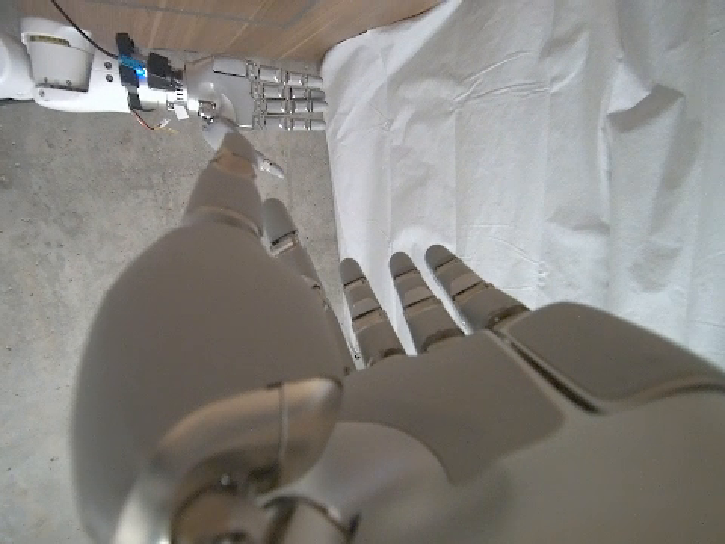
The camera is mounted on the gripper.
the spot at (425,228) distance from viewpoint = 89 centimetres.
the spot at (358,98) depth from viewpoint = 95 centimetres.
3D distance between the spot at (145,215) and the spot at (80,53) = 52 centimetres.
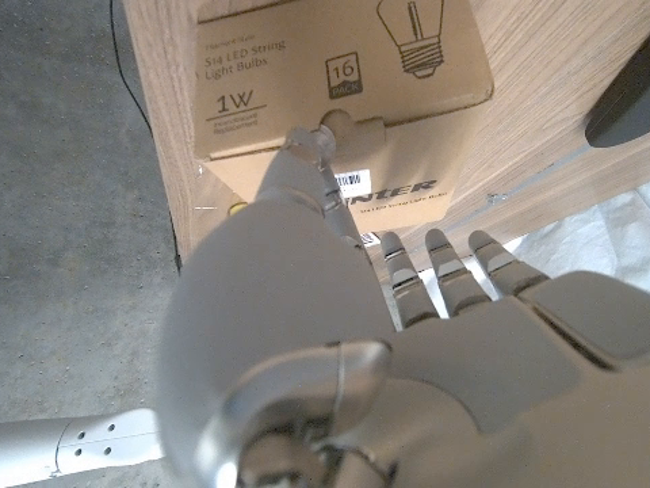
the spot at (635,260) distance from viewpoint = 48 centimetres.
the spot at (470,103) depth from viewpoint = 14 centimetres.
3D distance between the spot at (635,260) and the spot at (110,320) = 112 centimetres.
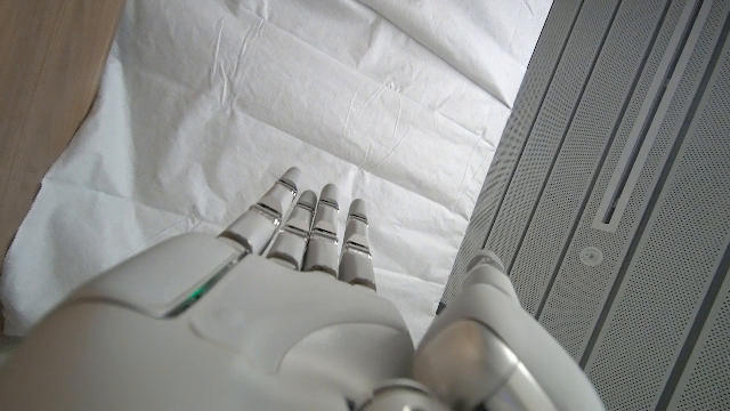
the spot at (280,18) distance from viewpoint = 52 centimetres.
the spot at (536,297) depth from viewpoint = 116 centimetres.
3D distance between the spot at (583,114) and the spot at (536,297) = 85 centimetres.
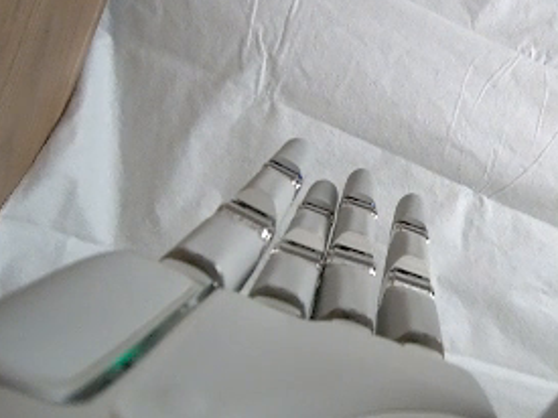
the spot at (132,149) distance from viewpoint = 60 centimetres.
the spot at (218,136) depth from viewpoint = 58 centimetres.
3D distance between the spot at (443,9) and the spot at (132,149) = 42 centimetres.
